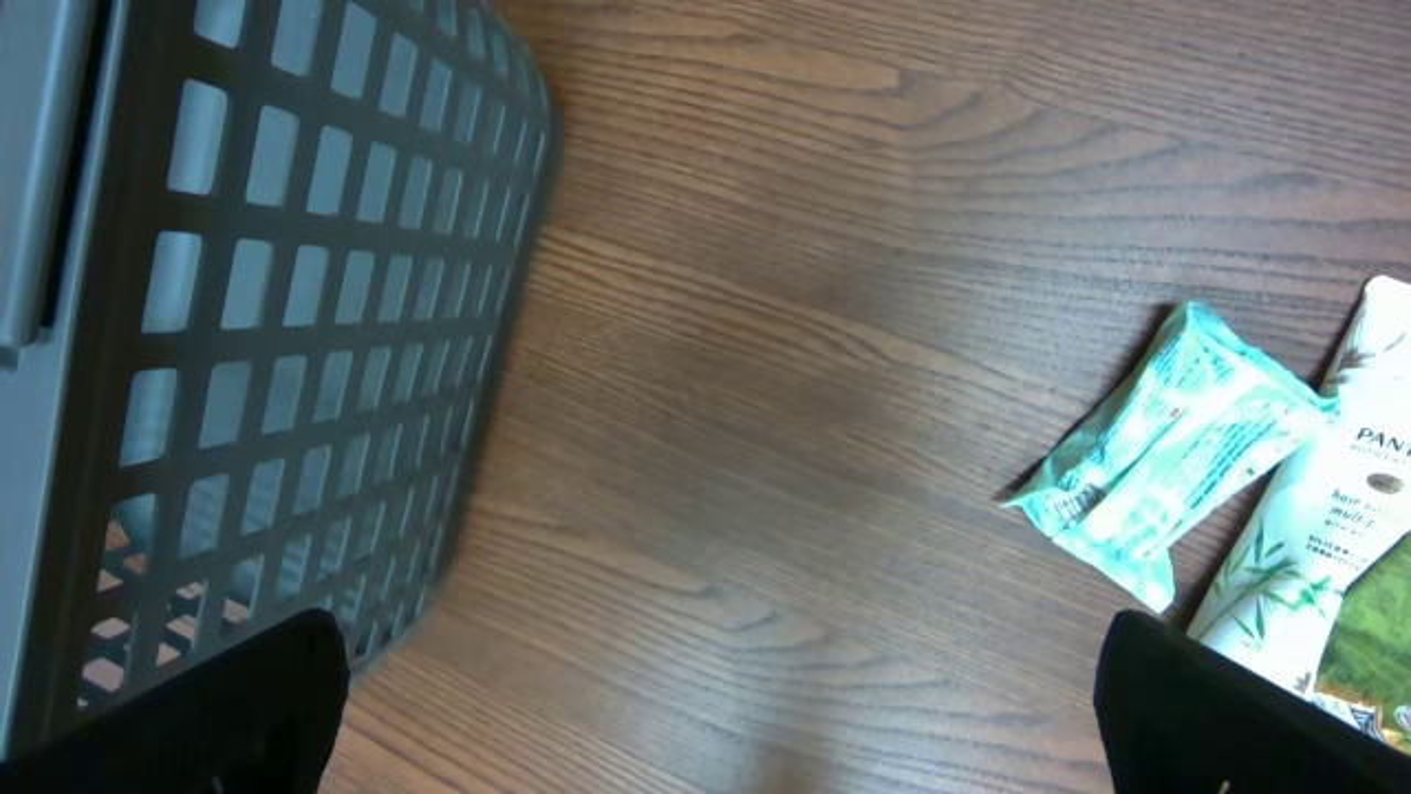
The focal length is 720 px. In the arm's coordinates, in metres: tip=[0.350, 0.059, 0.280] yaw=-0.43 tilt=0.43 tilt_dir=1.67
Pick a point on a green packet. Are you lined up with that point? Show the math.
Green packet: pixel (1363, 671)
Spot straight below the gripper: (831, 419)
Error right in the image: about 0.229 m
Error up in the image: about -0.097 m
Image right, in the arm's axes = (cos(yaw), sin(yaw)) = (cos(-0.43), sin(-0.43)) = (0.909, -0.417)
Image up, in the arm's axes = (-sin(yaw), cos(yaw)) = (0.417, 0.909)
Move = error right * image right + error up * image up = 0.229 * (0.909, -0.417) + (-0.097) * (0.417, 0.909) = (0.168, -0.184) m
Goal = tip + move = (0.350, 0.059) + (0.168, -0.184) = (0.518, -0.125) m
Distance to move = sqrt(0.168^2 + (-0.184)^2) = 0.249 m
Lined up (within 0.02 m)? 0.249 >= 0.02, so no
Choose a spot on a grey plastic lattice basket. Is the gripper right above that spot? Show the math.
Grey plastic lattice basket: pixel (252, 349)
Spot straight below the gripper: (831, 419)
Error right in the image: about -0.158 m
Error up in the image: about 0.037 m
Image right, in the arm's axes = (cos(yaw), sin(yaw)) = (cos(-0.43), sin(-0.43)) = (0.909, -0.417)
Image up, in the arm's axes = (-sin(yaw), cos(yaw)) = (0.417, 0.909)
Move = error right * image right + error up * image up = -0.158 * (0.909, -0.417) + 0.037 * (0.417, 0.909) = (-0.128, 0.100) m
Goal = tip + move = (0.350, 0.059) + (-0.128, 0.100) = (0.222, 0.159) m
Distance to move = sqrt((-0.128)^2 + 0.100^2) = 0.162 m
Lined up (within 0.02 m)? 0.162 >= 0.02, so no
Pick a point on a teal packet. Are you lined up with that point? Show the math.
Teal packet: pixel (1213, 411)
Spot straight below the gripper: (831, 419)
Error right in the image: about 0.164 m
Error up in the image: about 0.014 m
Image right, in the arm's axes = (cos(yaw), sin(yaw)) = (cos(-0.43), sin(-0.43)) = (0.909, -0.417)
Image up, in the arm's axes = (-sin(yaw), cos(yaw)) = (0.417, 0.909)
Move = error right * image right + error up * image up = 0.164 * (0.909, -0.417) + 0.014 * (0.417, 0.909) = (0.155, -0.056) m
Goal = tip + move = (0.350, 0.059) + (0.155, -0.056) = (0.505, 0.003) m
Distance to move = sqrt(0.155^2 + (-0.056)^2) = 0.165 m
Lined up (within 0.02 m)? 0.165 >= 0.02, so no
